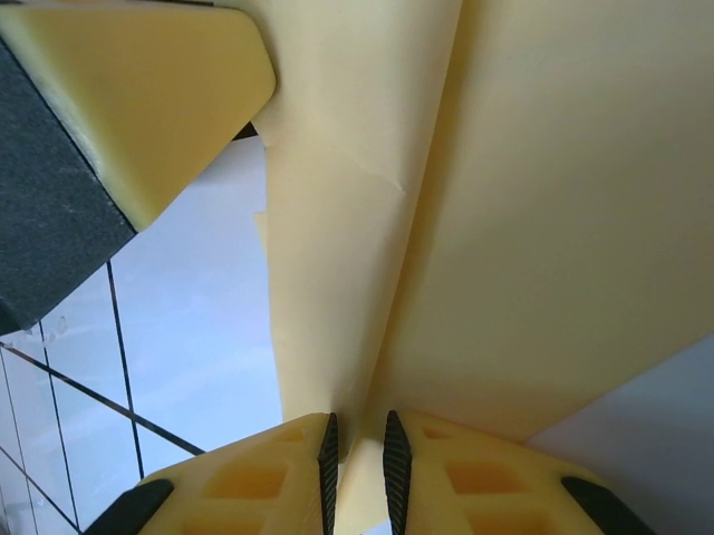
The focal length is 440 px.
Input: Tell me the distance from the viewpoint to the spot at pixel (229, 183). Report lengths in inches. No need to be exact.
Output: 5 inches.
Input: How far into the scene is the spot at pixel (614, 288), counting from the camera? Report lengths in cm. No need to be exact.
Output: I'd say 6 centimetres.
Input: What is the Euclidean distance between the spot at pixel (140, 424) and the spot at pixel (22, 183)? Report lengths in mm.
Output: They're about 137 millimetres apart.
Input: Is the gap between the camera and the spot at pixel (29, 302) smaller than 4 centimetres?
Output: no
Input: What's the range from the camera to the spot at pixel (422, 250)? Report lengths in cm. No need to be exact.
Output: 8 centimetres from the camera.
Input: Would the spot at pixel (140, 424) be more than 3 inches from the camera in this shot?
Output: yes
